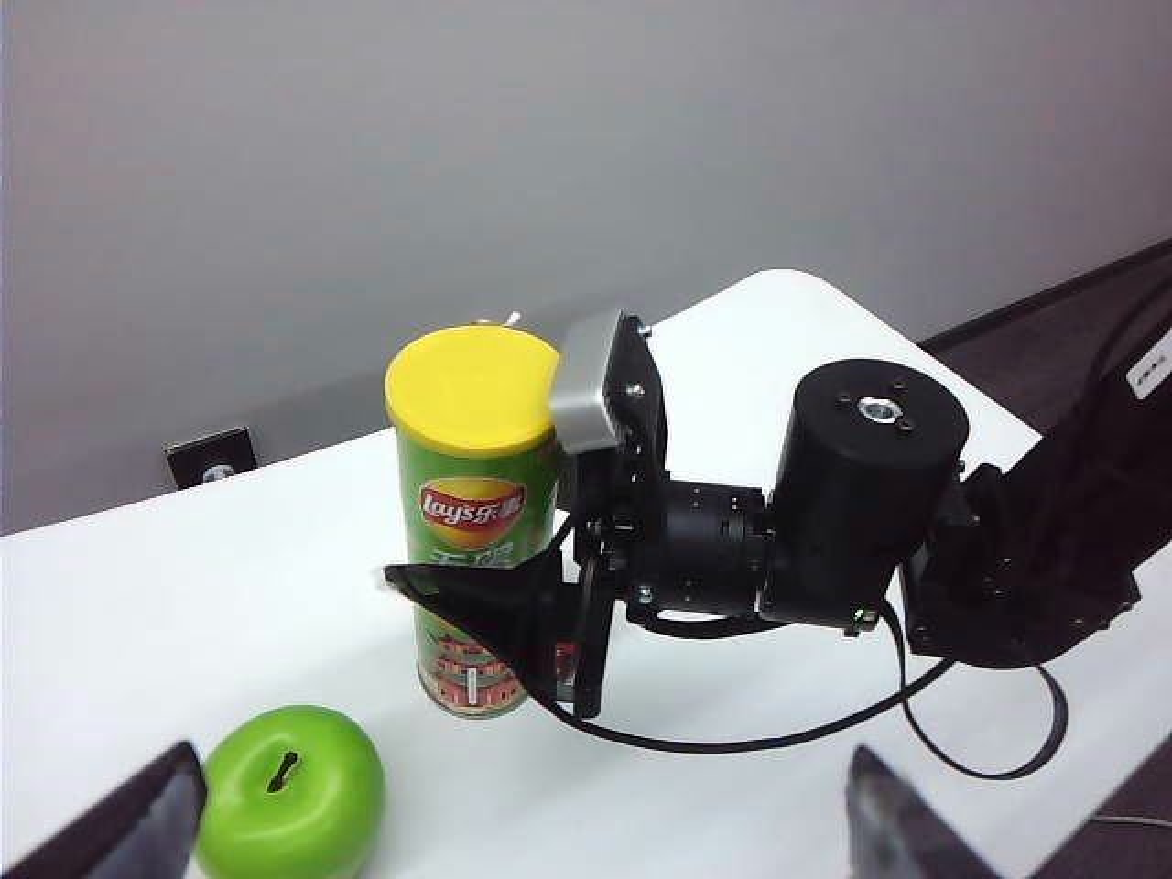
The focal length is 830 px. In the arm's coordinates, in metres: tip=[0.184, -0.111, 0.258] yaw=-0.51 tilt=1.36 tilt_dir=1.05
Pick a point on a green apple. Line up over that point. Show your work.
Green apple: at (295, 813)
Spot straight below the gripper: below the image
Gap right in the image ≈ -0.106 m
Gap up in the image ≈ 0.107 m
Image right, in the arm's axes = (cos(yaw), sin(yaw)) = (cos(-0.51), sin(-0.51)) = (0.873, -0.488)
Image up, in the arm's axes = (-sin(yaw), cos(yaw)) = (0.488, 0.873)
Move = gap right × image right + gap up × image up = -0.106 × (0.873, -0.488) + 0.107 × (0.488, 0.873) = (-0.040, 0.145) m
New position = tip + move = (0.184, -0.111) + (-0.040, 0.145) = (0.144, 0.034) m
Length of the move = √((-0.040)² + 0.145²) = 0.150 m
Lined up already (within 0.02 m)? 0.150 ≥ 0.02, so no
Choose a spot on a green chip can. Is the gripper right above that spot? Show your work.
Green chip can: at (473, 552)
Spot straight below the gripper: below the image
Gap right in the image ≈ -0.038 m
Gap up in the image ≈ 0.172 m
Image right, in the arm's axes = (cos(yaw), sin(yaw)) = (cos(-0.51), sin(-0.51)) = (0.873, -0.488)
Image up, in the arm's axes = (-sin(yaw), cos(yaw)) = (0.488, 0.873)
Move = gap right × image right + gap up × image up = -0.038 × (0.873, -0.488) + 0.172 × (0.488, 0.873) = (0.051, 0.169) m
New position = tip + move = (0.184, -0.111) + (0.051, 0.169) = (0.235, 0.058) m
Length of the move = √(0.051² + 0.169²) = 0.177 m
Lined up (within 0.02 m)? 0.177 ≥ 0.02, so no
